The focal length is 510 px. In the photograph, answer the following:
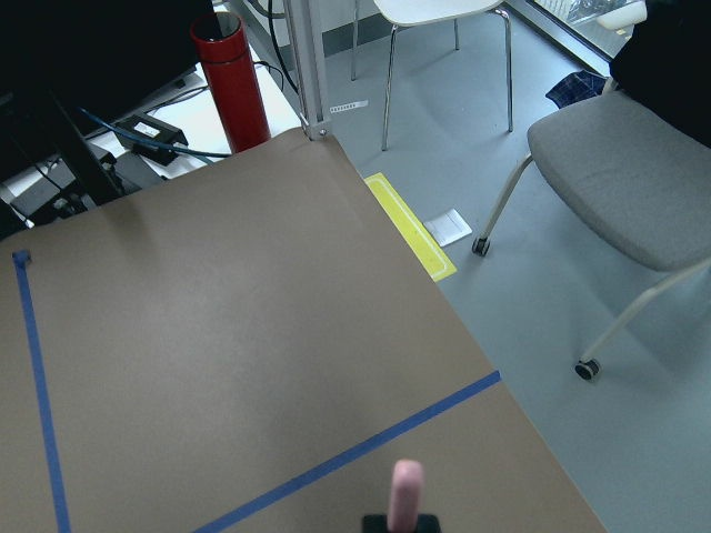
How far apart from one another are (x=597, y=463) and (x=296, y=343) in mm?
1048

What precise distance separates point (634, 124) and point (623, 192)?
223 millimetres

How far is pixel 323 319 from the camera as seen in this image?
20.71 inches

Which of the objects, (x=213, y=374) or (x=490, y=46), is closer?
(x=213, y=374)

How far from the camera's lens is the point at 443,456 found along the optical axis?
44.6 cm

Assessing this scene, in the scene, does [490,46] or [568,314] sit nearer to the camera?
[568,314]

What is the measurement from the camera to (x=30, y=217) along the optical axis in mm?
678

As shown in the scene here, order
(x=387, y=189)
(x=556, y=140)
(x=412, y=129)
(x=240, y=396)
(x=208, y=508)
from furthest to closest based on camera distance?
(x=412, y=129)
(x=387, y=189)
(x=556, y=140)
(x=240, y=396)
(x=208, y=508)

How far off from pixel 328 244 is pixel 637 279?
49.77 inches

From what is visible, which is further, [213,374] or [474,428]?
[213,374]

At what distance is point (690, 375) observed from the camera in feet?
4.402

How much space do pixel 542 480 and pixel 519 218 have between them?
131.0 centimetres

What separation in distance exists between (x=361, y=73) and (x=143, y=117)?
1427mm

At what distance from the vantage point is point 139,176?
0.763 metres

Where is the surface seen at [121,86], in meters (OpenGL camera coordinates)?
(-0.298, 0.227, -0.651)

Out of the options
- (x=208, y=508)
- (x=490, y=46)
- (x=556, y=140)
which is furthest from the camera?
(x=490, y=46)

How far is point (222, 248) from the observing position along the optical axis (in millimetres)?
581

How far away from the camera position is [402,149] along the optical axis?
1.830 metres

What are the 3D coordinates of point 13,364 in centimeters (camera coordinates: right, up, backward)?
(-34.5, -10.1, -51.5)

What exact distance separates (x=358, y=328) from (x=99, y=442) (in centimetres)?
26.1

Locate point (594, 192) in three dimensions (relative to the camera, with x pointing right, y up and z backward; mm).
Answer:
(517, 157, -1117)

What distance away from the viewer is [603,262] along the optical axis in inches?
60.69

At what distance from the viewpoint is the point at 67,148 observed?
1.846 ft
